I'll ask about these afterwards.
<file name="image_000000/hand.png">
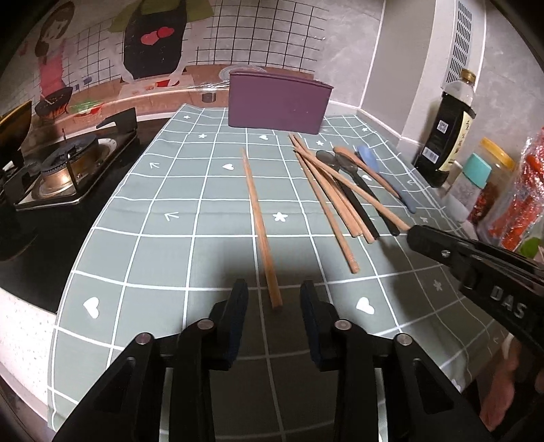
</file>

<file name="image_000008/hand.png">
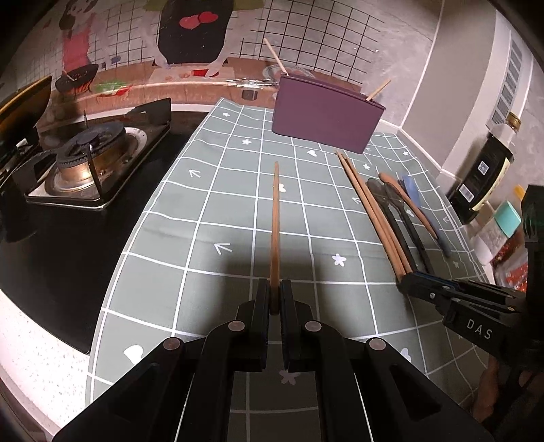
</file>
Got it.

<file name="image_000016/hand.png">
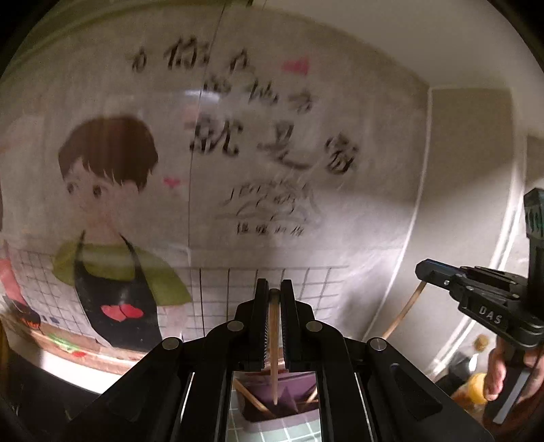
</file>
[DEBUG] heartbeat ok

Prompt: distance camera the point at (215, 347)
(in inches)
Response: It's roughly 2.5 in from the lens.

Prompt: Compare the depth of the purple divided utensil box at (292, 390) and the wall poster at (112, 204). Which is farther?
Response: The purple divided utensil box is further.

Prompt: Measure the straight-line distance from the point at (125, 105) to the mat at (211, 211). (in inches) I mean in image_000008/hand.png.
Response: Around 18.4 in, point to point.

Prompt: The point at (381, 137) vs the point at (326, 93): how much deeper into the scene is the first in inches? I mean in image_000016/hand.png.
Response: The gap is 1.7 in.

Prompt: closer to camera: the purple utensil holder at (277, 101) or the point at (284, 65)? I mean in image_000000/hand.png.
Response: Pretty sure it's the purple utensil holder at (277, 101).

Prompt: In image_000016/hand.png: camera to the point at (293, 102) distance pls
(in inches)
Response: Its depth is about 8.9 in.

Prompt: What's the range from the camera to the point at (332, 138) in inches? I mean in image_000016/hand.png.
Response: The depth is 10.1 in.

